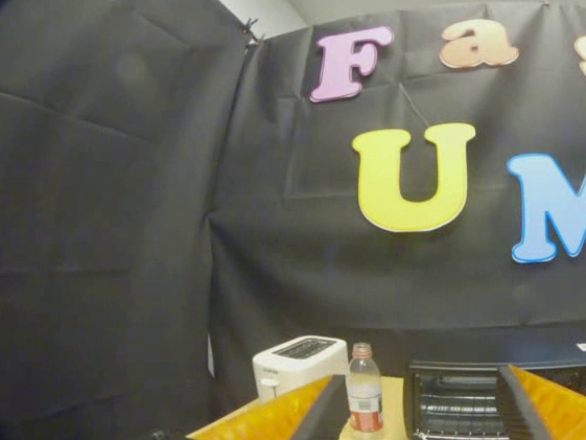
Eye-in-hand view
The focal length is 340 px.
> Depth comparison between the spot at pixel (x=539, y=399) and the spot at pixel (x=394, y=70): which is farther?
the spot at pixel (x=394, y=70)
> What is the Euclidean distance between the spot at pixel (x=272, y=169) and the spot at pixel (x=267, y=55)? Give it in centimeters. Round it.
64 cm
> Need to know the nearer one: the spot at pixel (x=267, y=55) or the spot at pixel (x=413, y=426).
the spot at pixel (x=413, y=426)
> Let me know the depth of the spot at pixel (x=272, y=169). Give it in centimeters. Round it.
106 cm
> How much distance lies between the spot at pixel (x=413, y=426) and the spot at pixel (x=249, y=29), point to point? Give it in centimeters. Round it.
181 cm
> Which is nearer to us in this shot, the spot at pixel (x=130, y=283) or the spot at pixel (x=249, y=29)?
the spot at pixel (x=130, y=283)
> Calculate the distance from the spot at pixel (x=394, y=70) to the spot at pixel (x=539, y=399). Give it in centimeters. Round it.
111 cm
